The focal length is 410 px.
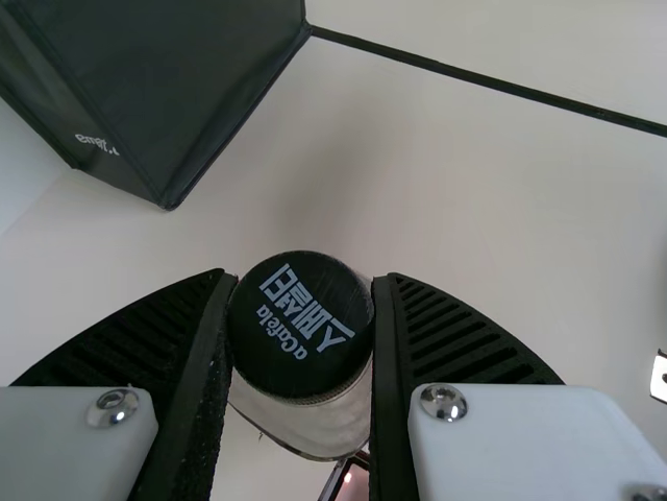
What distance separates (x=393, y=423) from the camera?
0.073 m

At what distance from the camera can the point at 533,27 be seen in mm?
480

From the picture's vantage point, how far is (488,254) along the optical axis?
1.154 feet

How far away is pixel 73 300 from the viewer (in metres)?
0.353

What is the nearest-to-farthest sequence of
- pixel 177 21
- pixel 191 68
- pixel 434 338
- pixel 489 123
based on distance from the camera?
pixel 434 338, pixel 177 21, pixel 191 68, pixel 489 123

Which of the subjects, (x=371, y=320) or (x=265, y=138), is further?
(x=265, y=138)

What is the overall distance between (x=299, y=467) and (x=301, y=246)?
17.4 cm

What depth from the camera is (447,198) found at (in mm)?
379

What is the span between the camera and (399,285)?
0.116 m

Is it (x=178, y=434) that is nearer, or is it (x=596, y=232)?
(x=178, y=434)

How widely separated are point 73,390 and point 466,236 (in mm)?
335

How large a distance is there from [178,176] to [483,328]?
1.155 feet

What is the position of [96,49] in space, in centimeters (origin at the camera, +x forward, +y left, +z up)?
(26.9, 15.9, 13.0)

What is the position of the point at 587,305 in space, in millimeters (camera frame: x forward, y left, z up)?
(327, -206, -50)

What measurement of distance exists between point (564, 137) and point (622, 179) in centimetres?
6.6

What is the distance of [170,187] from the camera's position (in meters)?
0.381

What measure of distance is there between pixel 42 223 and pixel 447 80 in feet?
1.453

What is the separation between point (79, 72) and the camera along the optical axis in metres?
0.267

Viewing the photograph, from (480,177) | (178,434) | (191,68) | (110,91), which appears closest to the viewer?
(178,434)

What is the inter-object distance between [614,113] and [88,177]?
544 mm

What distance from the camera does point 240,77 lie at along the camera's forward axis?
1.347ft

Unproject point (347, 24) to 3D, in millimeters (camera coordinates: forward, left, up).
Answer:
(499, -17, 271)
